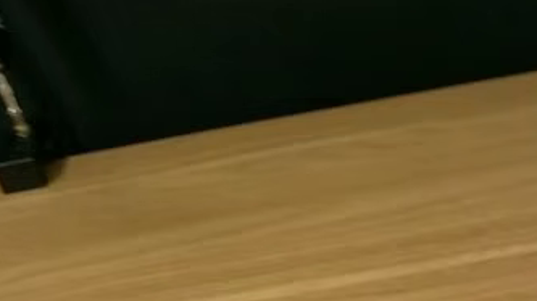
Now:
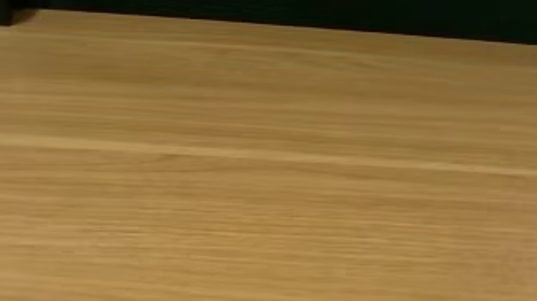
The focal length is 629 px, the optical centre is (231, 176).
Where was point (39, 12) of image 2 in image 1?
[70, 160]
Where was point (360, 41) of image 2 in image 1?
[371, 115]
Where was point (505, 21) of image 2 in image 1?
[511, 45]
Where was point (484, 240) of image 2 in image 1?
out of view
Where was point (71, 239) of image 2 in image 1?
out of view
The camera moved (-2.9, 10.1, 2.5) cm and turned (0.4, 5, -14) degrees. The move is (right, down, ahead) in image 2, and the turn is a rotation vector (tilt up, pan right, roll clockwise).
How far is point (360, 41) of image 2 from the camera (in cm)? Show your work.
Match in image 1: (371, 115)
Lens distortion: small
With the camera's turn undone = (371, 115) rotated by (-0.4, -5, 14) degrees = (325, 149)
Parallax in y = 149 − 41 = 108 px
Pixels from centre = 149 − 176 = -27 px
Depth = (focal length × move down − pixels from centre × move ahead) / parallax = (629 × 10.1 − (-27) × 2.5) / 108 = (6352.9 − (-67.5)) / 108 = 6420.4 / 108 = 59.4 cm
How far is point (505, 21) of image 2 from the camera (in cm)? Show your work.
Match in image 1: (511, 45)
Lens distortion: small
With the camera's turn undone = (511, 45) rotated by (-0.4, -5, 14) degrees = (469, 117)
Parallax in y = 117 − 21 = 96 px
Pixels from centre = 117 − 176 = -59 px
Depth = (focal length × move down − pixels from centre × move ahead) / parallax = (629 × 10.1 − (-59) × 2.5) / 96 = (6352.9 − (-147.5)) / 96 = 6500.4 / 96 = 67.7 cm
